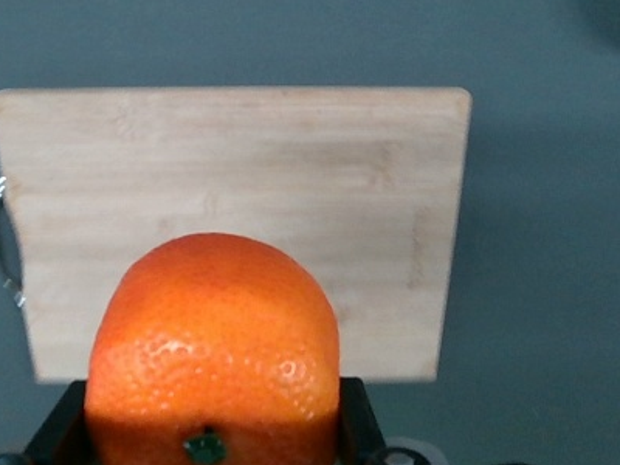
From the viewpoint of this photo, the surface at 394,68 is 41.9 cm away.
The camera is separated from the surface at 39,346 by 47.2 cm.
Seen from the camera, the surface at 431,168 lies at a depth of 43.7 cm.
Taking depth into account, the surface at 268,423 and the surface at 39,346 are 40.4 cm apart.
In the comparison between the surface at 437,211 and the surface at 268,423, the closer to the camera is the surface at 268,423.
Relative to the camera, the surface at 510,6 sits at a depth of 41.0 cm.
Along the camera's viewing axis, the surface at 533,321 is 51.4 cm out.
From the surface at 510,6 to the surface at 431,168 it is 12.0 cm.
